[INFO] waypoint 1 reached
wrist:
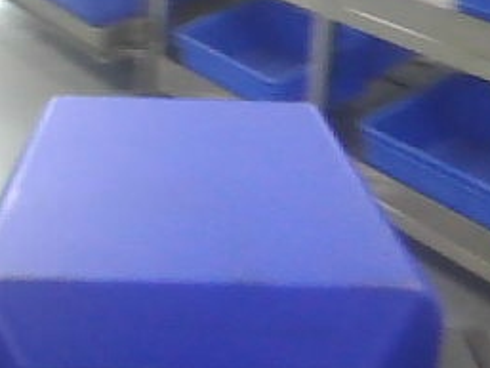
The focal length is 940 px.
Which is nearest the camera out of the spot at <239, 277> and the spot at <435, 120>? the spot at <239, 277>
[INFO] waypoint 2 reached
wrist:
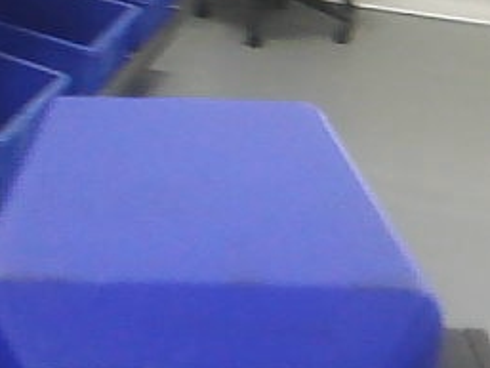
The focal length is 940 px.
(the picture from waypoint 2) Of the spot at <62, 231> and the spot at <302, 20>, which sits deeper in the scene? the spot at <302, 20>
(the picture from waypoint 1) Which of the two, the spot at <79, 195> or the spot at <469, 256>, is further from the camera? the spot at <469, 256>
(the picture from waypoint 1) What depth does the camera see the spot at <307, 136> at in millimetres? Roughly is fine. 117 mm
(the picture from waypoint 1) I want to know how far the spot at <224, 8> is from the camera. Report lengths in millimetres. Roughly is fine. 2709 mm
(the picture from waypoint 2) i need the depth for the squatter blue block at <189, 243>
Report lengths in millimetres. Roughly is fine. 95 mm
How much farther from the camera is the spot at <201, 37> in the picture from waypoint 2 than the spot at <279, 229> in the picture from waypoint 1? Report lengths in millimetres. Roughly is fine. 3175 mm
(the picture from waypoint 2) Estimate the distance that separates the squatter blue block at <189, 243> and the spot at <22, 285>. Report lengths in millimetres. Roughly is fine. 18 mm
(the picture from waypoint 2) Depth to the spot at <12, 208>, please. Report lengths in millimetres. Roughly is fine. 99 mm
